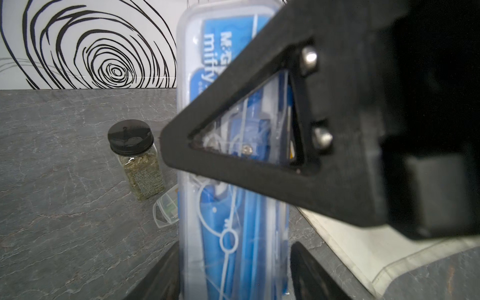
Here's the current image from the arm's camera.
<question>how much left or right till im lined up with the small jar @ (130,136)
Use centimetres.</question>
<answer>left by 11.6</answer>
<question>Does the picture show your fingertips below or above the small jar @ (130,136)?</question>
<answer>Below</answer>
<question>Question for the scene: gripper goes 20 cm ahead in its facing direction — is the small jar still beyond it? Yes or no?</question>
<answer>No</answer>
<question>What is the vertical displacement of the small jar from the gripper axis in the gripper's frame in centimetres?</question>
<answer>up by 2.0</answer>
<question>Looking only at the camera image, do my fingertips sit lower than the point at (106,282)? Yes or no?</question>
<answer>No</answer>
